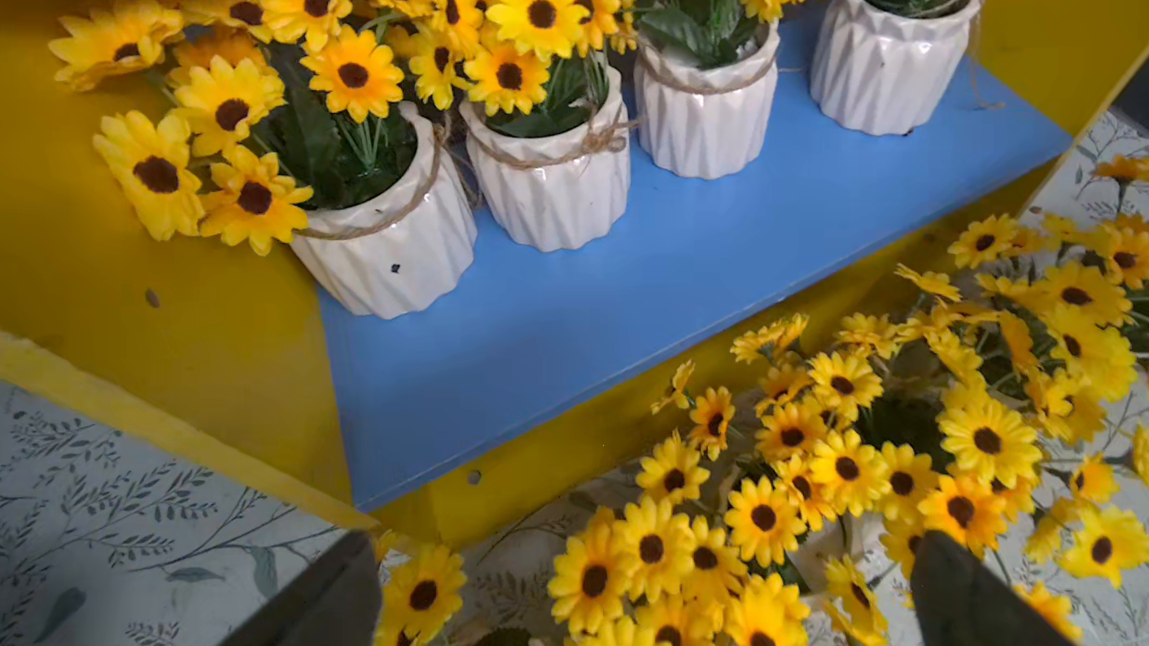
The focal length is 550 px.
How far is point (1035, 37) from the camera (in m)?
0.38
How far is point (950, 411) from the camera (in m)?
0.26
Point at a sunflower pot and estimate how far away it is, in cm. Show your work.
Pixel: (552, 181)
Endpoints: (480, 187), (628, 146)
Apparent span = √((628 − 480)² + (187 − 146)²) = 154 px
Actual span ≈ 8.4 cm
Depth = focal length × actual span / apparent span = 550 × 8.4 / 154 = 30.0 cm
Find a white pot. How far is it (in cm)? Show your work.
Pixel: (390, 270)
Endpoints: (339, 300), (453, 162)
Apparent span = √((453 − 339)² + (300 − 162)²) = 179 px
Actual span ≈ 8.9 cm
Depth = focal length × actual span / apparent span = 550 × 8.9 / 179 = 27.3 cm
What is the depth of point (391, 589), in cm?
23.1
